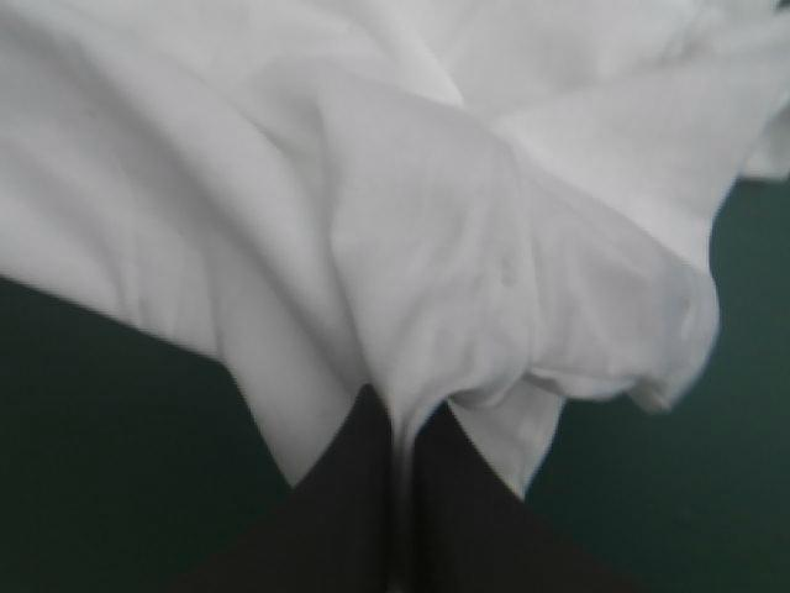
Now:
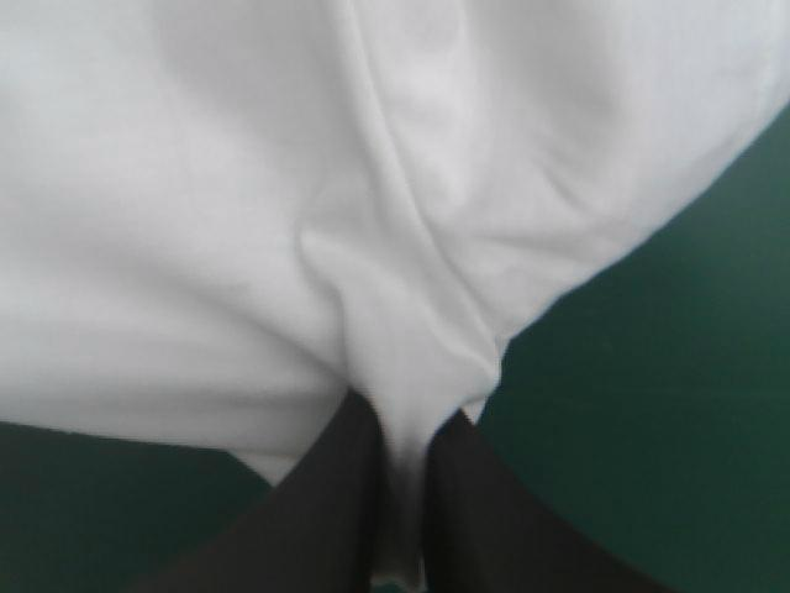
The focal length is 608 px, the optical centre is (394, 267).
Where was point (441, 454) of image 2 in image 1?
on the gripper
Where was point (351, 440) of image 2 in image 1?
on the gripper
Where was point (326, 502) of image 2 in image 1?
on the gripper
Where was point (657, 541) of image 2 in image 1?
out of view
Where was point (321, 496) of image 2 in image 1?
on the gripper
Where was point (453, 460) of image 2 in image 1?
on the gripper
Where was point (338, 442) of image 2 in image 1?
on the gripper
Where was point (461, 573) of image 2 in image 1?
on the gripper
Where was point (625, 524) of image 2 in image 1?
out of view
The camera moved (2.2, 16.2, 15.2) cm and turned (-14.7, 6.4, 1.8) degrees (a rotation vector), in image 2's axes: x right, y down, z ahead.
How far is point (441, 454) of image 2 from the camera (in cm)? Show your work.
In image 1: it moves with the camera, so can't triangulate
Estimated depth ≈ 9.2 cm
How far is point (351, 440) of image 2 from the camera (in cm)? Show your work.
In image 1: it moves with the camera, so can't triangulate
Estimated depth ≈ 9.4 cm
